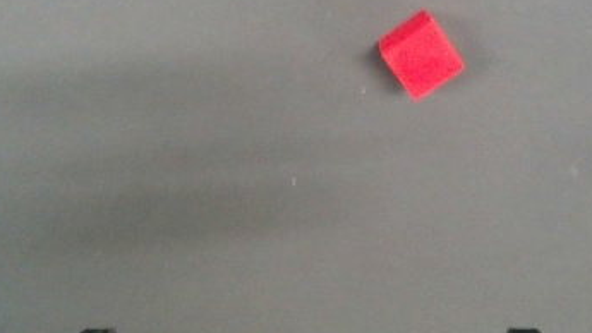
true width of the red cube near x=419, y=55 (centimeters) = 3.6
